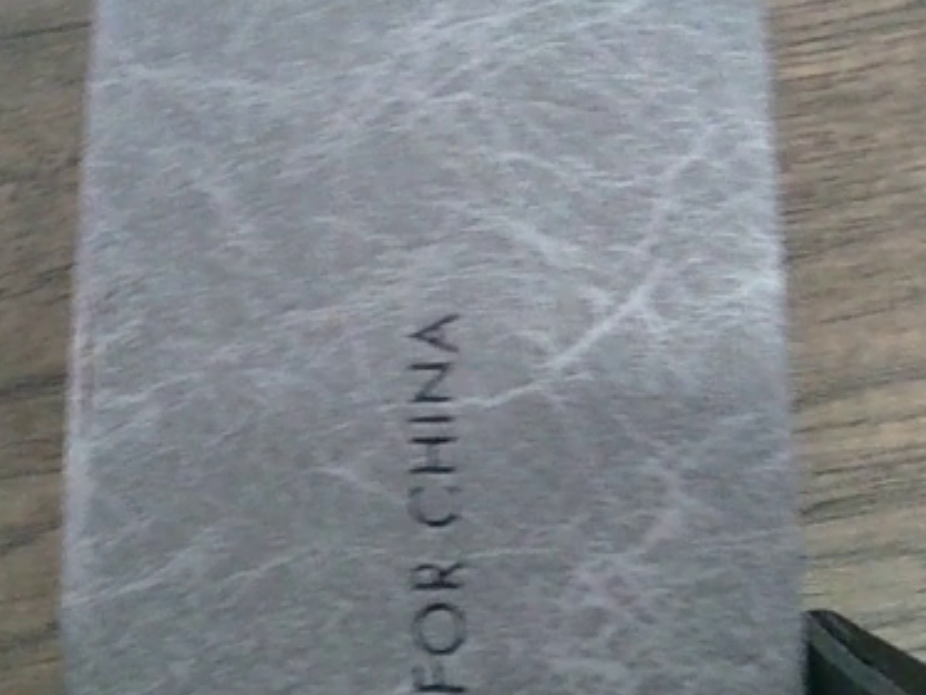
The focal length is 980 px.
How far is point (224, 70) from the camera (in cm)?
9.3
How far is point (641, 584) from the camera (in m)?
0.082
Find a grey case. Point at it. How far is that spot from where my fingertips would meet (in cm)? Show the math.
Where the fingertips would meet: pixel (376, 673), depth ≈ 9.5 cm
Grey case: pixel (435, 572), depth ≈ 8.3 cm
Ahead = object depth - fingertip depth = 8.3 - 9.5 = -1.2 cm
Right of the fingertips ≈ 0.5 cm
Down from the fingertips ≈ -1.3 cm
Total distance = √(ahead² + right² + down²) = √((-1.2)² + 0.5² + (-1.3)²) = 1.8 cm
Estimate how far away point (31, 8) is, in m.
0.134
